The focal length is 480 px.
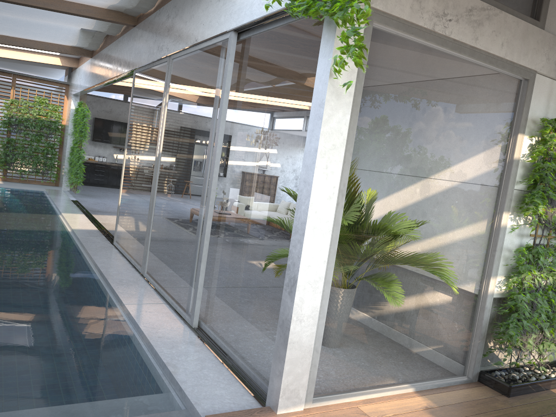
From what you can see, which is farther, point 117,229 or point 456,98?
point 117,229

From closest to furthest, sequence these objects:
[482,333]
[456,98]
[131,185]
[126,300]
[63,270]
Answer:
[456,98] < [482,333] < [126,300] < [63,270] < [131,185]

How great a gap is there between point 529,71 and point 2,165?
14.0m

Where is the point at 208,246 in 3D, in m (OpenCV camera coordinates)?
(-0.65, 0.36, 4.55)

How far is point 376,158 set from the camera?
129 inches

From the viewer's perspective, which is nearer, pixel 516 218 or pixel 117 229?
pixel 516 218

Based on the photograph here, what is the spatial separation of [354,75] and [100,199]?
11.3 m

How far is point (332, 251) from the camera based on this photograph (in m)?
3.16

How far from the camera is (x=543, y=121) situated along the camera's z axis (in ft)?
12.8

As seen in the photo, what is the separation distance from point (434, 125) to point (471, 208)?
80 cm

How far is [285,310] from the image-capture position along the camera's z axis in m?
3.13

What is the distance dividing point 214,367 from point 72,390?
102 cm

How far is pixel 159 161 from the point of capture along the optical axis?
19.2 ft

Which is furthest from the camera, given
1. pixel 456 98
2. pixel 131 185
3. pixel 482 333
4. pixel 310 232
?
pixel 131 185

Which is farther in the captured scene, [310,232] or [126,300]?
[126,300]

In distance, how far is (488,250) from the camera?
13.2ft

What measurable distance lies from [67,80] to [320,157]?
1356cm

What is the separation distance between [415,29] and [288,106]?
1.00 meters

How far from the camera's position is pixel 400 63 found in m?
3.26

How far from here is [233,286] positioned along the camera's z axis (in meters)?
4.02

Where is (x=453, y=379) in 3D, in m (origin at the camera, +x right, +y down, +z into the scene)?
(1.47, 1.44, 4.05)

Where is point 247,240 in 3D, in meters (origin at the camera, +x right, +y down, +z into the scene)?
(-0.25, 0.26, 3.88)

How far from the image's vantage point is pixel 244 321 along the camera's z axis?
12.5 ft
